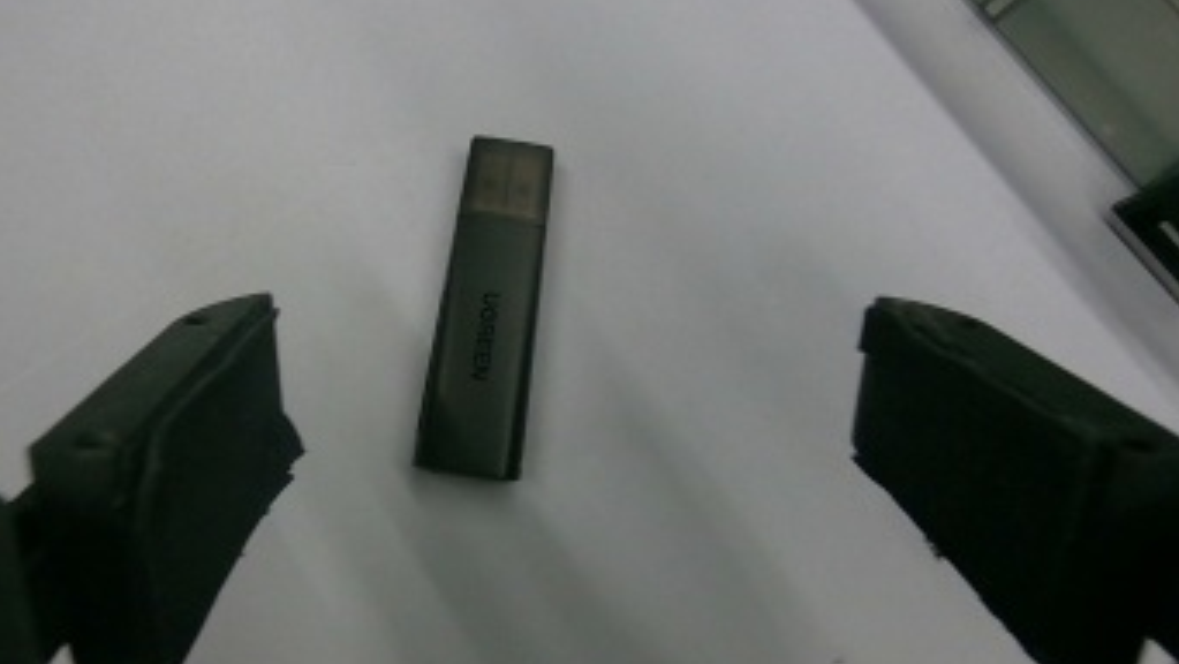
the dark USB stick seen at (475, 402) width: 1.6cm
